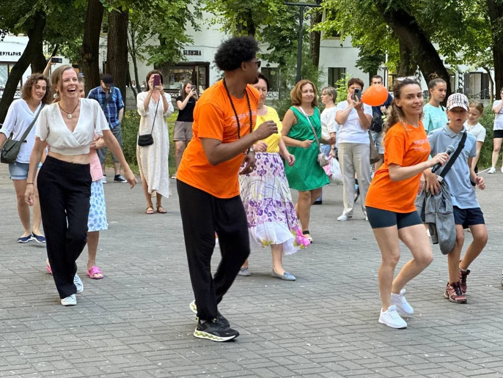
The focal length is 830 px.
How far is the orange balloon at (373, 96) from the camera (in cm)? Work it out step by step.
Endpoints: (361, 95), (388, 95)
Actual size ≈ 25.6 cm
Apparent size = 388 - 361 = 27 px
Distance from the camera = focal length · actual size / apparent size = 830 · 25.6 / 27 = 787.0 cm
